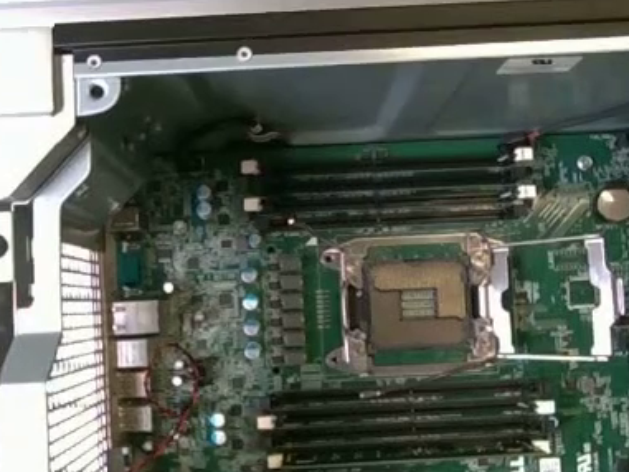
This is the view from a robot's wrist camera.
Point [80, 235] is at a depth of 11.5 inches.
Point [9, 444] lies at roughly 7.9 inches from the camera.
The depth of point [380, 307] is 14.1 inches.
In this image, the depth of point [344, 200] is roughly 14.3 inches.
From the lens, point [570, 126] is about 14.1 inches away.
